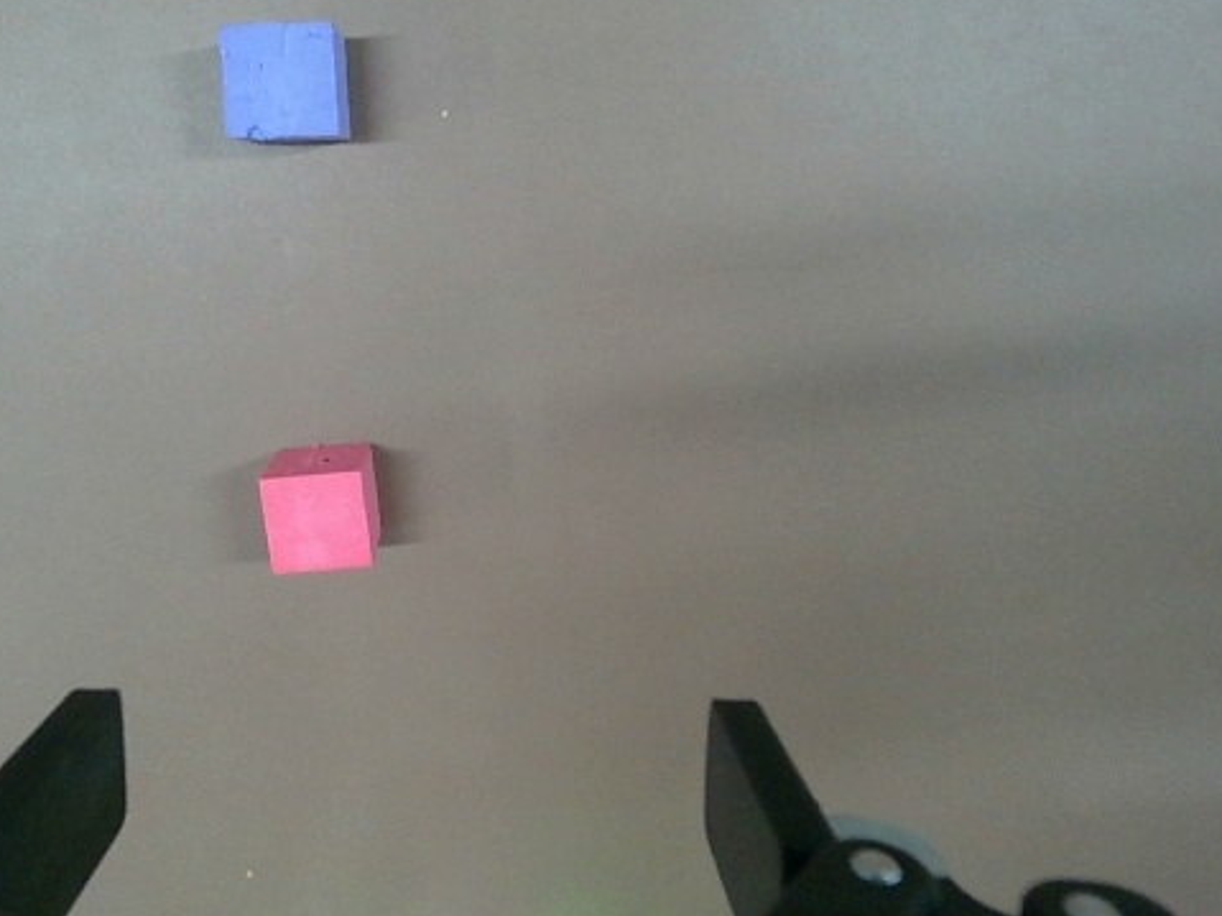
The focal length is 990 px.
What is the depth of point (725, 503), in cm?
63.8
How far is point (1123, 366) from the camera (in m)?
0.62
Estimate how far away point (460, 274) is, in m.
0.60
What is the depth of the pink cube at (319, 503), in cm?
61.0
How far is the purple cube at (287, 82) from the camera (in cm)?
52.7
